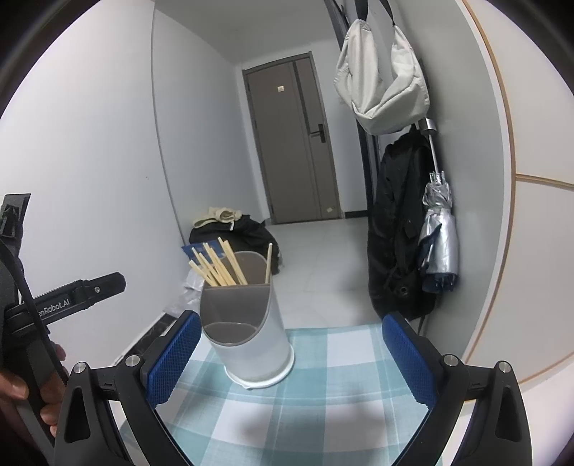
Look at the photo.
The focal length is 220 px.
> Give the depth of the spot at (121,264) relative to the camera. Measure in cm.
86.1
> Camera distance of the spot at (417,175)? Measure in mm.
367
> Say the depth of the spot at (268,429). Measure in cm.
21.2
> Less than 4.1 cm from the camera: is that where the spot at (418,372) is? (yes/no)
No.
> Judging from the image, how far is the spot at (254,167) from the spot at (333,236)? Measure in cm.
127.1
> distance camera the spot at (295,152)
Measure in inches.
92.3
